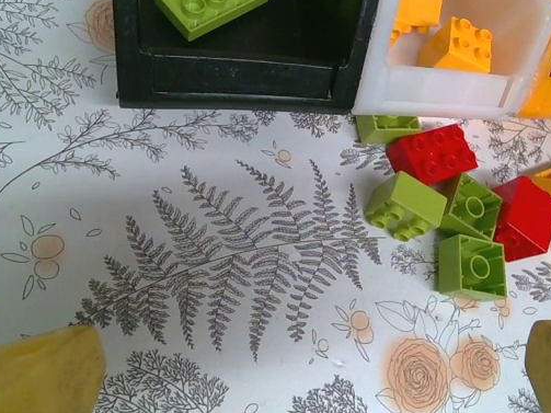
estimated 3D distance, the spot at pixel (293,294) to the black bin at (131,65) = 13.3 centimeters.
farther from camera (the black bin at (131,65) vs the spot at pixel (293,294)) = The spot at pixel (293,294).
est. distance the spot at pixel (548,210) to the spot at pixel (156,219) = 22.6 centimeters.
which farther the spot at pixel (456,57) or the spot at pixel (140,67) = The spot at pixel (456,57).
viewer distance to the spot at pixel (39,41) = 22.6 centimeters.
